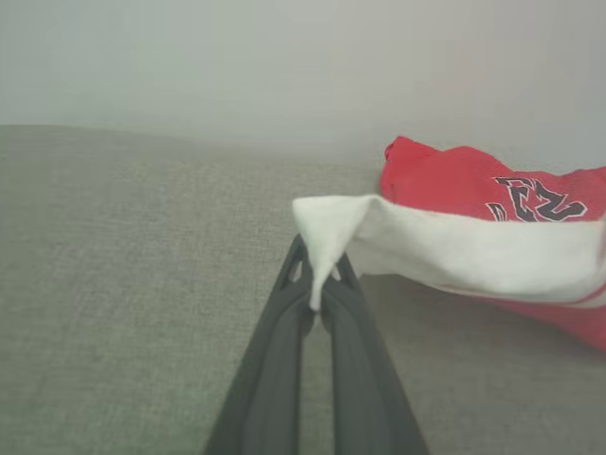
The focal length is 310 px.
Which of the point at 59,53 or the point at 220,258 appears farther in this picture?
the point at 59,53

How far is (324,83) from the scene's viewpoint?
41.2 centimetres

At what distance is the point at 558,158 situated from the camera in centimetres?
44.7

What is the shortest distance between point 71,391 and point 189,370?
0.049m

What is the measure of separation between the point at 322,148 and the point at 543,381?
0.394 metres

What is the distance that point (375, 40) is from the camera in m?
0.370

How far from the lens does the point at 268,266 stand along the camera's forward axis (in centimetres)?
20.3

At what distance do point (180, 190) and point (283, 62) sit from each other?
250mm

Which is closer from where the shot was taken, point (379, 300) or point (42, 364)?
point (42, 364)

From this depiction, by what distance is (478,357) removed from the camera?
0.174 metres

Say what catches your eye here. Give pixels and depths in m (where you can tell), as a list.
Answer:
- pale wall (333, 63): 0.394 m
- white sleeve (466, 249)

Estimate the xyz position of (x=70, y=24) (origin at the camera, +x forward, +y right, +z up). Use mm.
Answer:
(397, -299, 261)

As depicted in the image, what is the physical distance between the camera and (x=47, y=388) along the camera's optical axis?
0.458 feet

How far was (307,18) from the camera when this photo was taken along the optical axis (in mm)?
363

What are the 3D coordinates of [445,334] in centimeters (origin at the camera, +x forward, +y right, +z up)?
(18.2, 8.7, -6.5)

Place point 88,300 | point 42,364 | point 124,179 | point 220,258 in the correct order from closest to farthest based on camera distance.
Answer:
point 42,364 < point 88,300 < point 220,258 < point 124,179

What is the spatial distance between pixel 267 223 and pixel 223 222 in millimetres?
31

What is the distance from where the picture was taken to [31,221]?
0.208 meters
